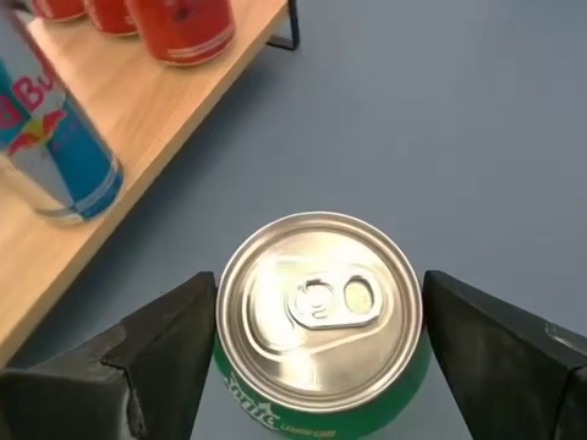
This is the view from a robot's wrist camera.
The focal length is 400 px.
**Question:** Which one is closer to the lens, the surface at <283, 135> or the surface at <190, 361>, in this image?
**Answer:** The surface at <190, 361>.

**Question:** Which one is closer to the lens, the surface at <155, 348> or the surface at <247, 269>, in this image?
**Answer:** The surface at <155, 348>.

**Question:** Which one is closer to the lens, the surface at <29, 158> or the surface at <395, 106>, in this image?
**Answer:** The surface at <29, 158>.

**Question:** Distance of the surface at <155, 348> relative to the surface at <190, 361>? (in millimetres)
**Answer:** About 18 mm.

**Question:** Work out how far the surface at <395, 106> is from the surface at <283, 135>. (in millimetres)
**Answer:** About 85 mm.

**Question:** Estimate how far from the lens the surface at <70, 333> is. (in millimetres)
**Answer:** About 224 mm.

**Question:** Determine the distance from the surface at <247, 269> to the surface at <29, 158>. (in millimetres)
**Answer:** About 123 mm.

